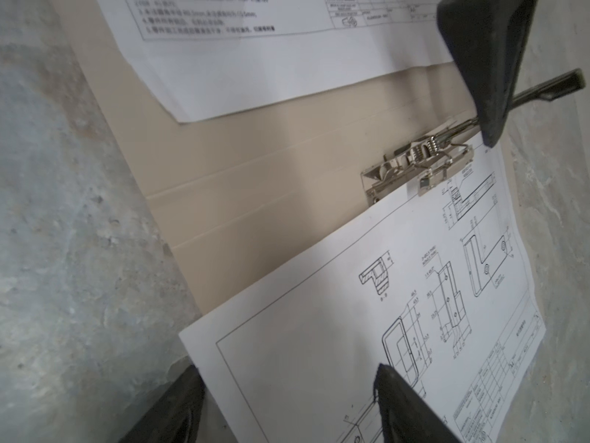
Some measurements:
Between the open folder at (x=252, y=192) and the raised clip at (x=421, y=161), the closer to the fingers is the open folder.
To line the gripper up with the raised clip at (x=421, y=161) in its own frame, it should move 9.0 cm right and 5.4 cm up.
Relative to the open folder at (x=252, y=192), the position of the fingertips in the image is lower.
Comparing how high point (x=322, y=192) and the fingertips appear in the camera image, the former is higher.
